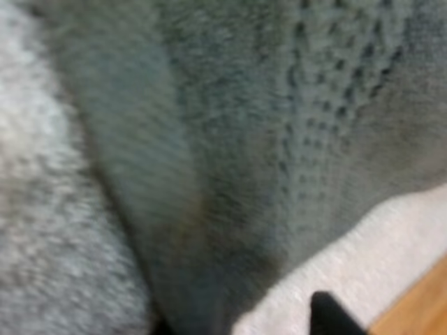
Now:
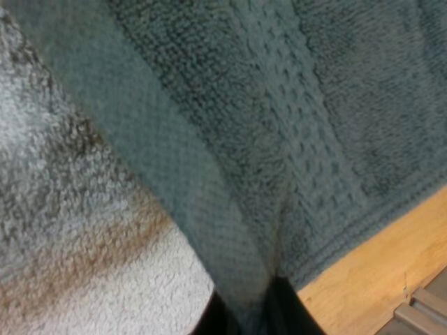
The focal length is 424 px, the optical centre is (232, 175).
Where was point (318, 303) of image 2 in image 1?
out of view
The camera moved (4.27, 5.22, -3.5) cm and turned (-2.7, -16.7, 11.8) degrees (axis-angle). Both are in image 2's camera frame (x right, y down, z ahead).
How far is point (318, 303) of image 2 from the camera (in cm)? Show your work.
Match in image 1: out of view, so can't triangulate
Depth ≈ 22.8 cm
